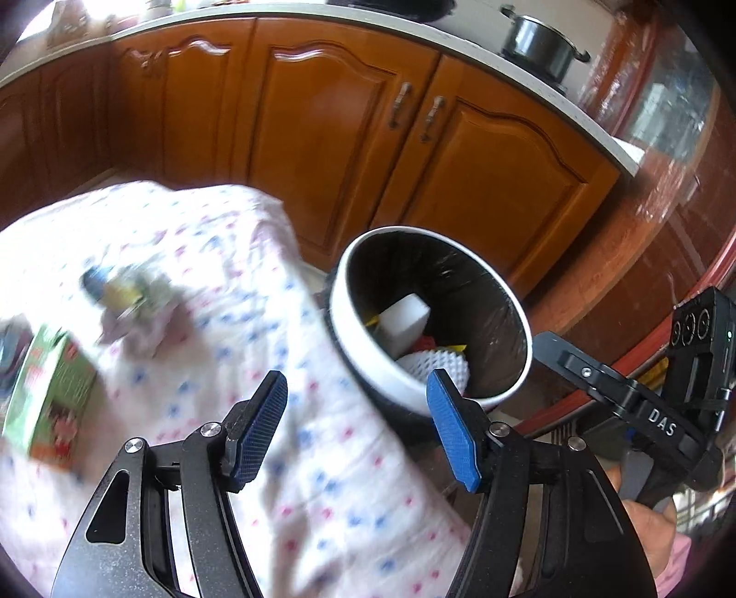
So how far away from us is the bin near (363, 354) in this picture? 0.194 metres.
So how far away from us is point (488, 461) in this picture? 0.065 metres.
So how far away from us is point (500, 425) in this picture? 0.074 metres.
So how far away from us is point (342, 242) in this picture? 0.773 metres.
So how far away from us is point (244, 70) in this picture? 0.504 metres.
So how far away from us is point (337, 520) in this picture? 0.129 metres.
